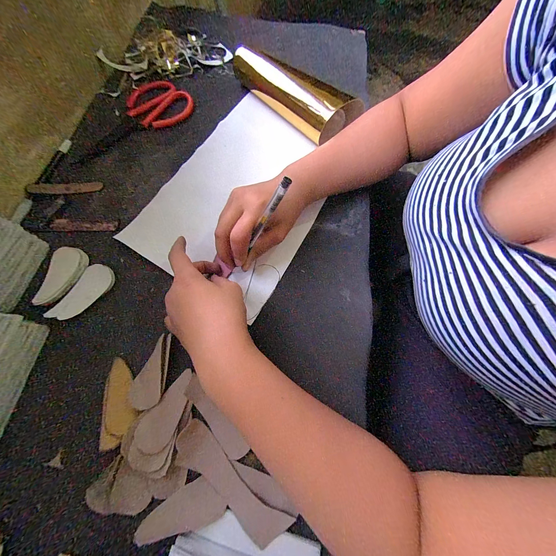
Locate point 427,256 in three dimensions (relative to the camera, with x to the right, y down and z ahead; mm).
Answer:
(153, -22, 247)

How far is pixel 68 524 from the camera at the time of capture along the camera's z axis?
199mm

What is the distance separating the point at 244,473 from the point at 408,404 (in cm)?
16.6

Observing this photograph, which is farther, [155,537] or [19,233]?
[19,233]

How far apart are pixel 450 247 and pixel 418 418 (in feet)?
0.524

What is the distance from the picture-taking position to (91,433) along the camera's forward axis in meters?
0.226

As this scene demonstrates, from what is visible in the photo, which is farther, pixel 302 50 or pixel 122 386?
pixel 302 50

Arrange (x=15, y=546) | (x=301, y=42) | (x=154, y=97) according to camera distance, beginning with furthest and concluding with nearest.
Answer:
(x=301, y=42) > (x=154, y=97) > (x=15, y=546)

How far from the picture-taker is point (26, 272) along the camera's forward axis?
27.5 centimetres

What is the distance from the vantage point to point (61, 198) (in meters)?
0.322

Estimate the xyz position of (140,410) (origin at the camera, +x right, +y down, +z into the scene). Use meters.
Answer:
(-0.130, 0.125, 0.227)

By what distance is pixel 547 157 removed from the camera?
0.169 metres

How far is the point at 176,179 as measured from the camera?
34.7 centimetres

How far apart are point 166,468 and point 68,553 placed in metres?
0.091

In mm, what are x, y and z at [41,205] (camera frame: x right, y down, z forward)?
(-308, -95, 313)

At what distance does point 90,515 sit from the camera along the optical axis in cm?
20.3

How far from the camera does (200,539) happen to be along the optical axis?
0.637ft

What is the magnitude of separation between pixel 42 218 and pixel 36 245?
1.90 inches

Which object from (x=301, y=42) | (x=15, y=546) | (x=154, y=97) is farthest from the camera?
(x=301, y=42)

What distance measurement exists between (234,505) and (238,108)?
51.2 centimetres

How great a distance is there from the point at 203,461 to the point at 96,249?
26.5 centimetres

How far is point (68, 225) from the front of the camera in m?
0.310

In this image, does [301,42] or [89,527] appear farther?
[301,42]
